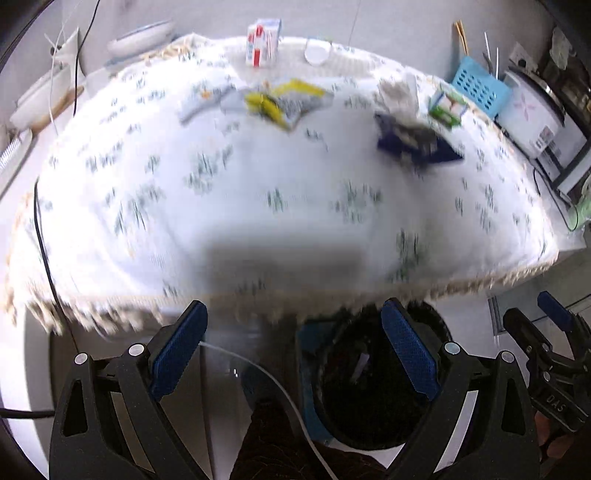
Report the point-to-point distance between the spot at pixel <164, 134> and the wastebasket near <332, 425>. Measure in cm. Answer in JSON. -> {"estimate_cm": 42.4}
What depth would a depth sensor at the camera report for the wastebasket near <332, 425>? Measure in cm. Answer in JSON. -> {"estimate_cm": 25.5}
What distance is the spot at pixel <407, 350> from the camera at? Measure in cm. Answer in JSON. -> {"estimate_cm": 8.0}
